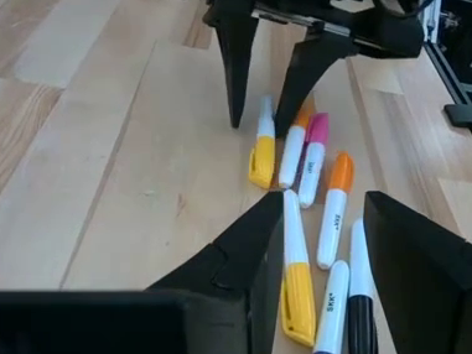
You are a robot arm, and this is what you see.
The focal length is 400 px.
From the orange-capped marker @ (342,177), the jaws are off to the left as seen in the photo.
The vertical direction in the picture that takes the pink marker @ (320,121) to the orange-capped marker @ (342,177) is down.
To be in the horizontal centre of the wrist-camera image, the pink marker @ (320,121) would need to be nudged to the left.
